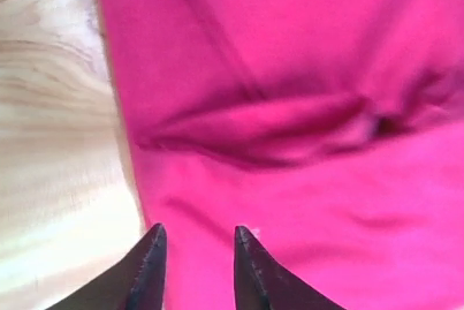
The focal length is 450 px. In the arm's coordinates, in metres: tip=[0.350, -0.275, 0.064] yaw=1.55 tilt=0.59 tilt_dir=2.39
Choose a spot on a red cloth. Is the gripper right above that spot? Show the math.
Red cloth: pixel (321, 81)
Going straight down, the gripper lands at: (152, 180)
Error right in the image ≈ 0.080 m
Error up in the image ≈ 0.037 m
Image right, in the arm's axes = (cos(yaw), sin(yaw)) = (cos(1.55), sin(1.55)) = (0.021, 1.000)
Image up, in the arm's axes = (-sin(yaw), cos(yaw)) = (-1.000, 0.021)
Move = error right × image right + error up × image up = 0.080 × (0.021, 1.000) + 0.037 × (-1.000, 0.021) = (-0.035, 0.081) m
Goal = tip + move = (0.350, -0.275) + (-0.035, 0.081) = (0.315, -0.194) m
Length of the move = √((-0.035)² + 0.081²) = 0.088 m
Lined up (within 0.02 m)? 0.088 ≥ 0.02, so no
